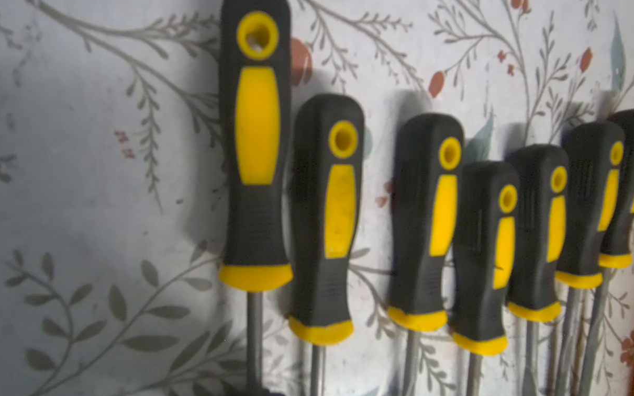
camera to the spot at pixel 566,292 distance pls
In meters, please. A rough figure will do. roughly 0.18 m
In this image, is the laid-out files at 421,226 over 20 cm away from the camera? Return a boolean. false
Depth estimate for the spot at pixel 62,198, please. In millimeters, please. roughly 66 mm
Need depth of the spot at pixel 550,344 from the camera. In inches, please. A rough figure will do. roughly 7 in
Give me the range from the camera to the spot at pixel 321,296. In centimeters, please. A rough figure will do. roughly 9 cm
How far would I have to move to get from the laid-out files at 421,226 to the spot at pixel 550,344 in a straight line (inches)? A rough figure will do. roughly 4 in
